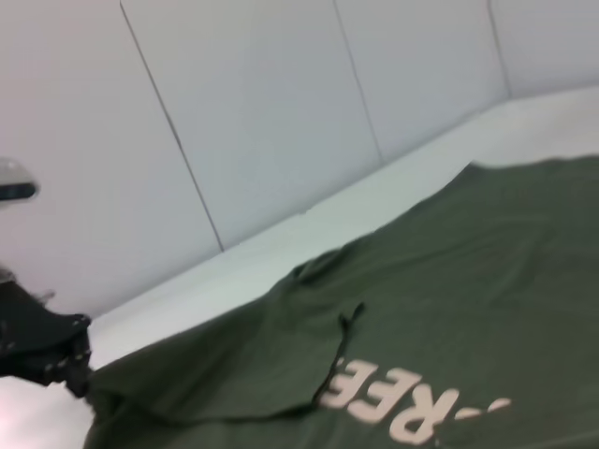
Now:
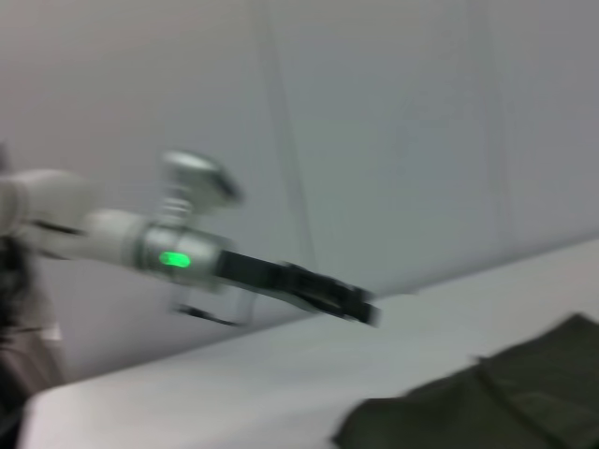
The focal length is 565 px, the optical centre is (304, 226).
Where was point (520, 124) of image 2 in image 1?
[372, 42]
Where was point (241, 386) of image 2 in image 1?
[175, 318]
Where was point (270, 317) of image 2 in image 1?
[186, 263]
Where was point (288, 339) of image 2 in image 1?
[209, 274]
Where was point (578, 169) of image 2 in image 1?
[430, 75]
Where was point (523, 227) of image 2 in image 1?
[395, 135]
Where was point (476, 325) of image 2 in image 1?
[373, 216]
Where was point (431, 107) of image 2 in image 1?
[291, 37]
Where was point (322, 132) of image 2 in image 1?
[194, 75]
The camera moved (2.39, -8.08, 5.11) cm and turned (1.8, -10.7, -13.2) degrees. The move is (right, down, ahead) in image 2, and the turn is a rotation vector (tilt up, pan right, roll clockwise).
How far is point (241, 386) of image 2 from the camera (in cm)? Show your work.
Match in image 1: (175, 318)
Lens distortion: small
With the camera's turn undone = (175, 318) rotated by (-1.8, 10.7, 13.2) degrees = (262, 314)
Parallax in y = 314 − 386 = -72 px
Pixels from centre = 314 − 226 = 88 px
Depth = (focal length × move down − pixels from centre × move ahead) / parallax = (565 × (-8.08) − 88 × 5.11) / (-72) = (-4565.2 − 449.68) / (-72) = -5014.88 / (-72) = 69.7 cm
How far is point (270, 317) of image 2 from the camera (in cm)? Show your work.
Match in image 1: (186, 263)
Lens distortion: small
With the camera's turn undone = (186, 263) rotated by (-1.8, 10.7, 13.2) degrees = (285, 264)
Parallax in y = 264 − 317 = -53 px
Pixels from centre = 264 − 226 = 38 px
Depth = (focal length × move down − pixels from centre × move ahead) / parallax = (565 × (-8.08) − 38 × 5.11) / (-53) = (-4565.2 − 194.18) / (-53) = -4759.38 / (-53) = 89.8 cm
